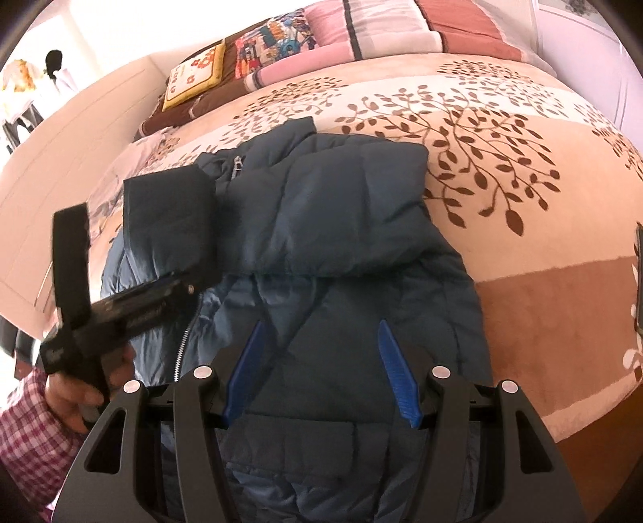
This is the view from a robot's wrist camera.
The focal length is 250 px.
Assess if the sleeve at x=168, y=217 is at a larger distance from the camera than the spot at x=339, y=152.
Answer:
no
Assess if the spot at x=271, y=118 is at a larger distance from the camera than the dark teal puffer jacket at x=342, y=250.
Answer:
yes
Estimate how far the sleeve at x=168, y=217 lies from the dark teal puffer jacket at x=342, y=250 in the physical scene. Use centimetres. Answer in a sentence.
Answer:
The actual distance between the dark teal puffer jacket at x=342, y=250 and the sleeve at x=168, y=217 is close to 19.1cm.
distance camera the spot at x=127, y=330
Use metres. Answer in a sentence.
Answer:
The distance from the camera to the spot at x=127, y=330 is 0.114m.
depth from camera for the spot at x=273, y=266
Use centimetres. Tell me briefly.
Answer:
The camera is separated from the spot at x=273, y=266 by 21.7cm.
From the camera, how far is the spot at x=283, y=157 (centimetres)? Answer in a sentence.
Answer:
The z-distance from the camera to the spot at x=283, y=157 is 34.0cm.
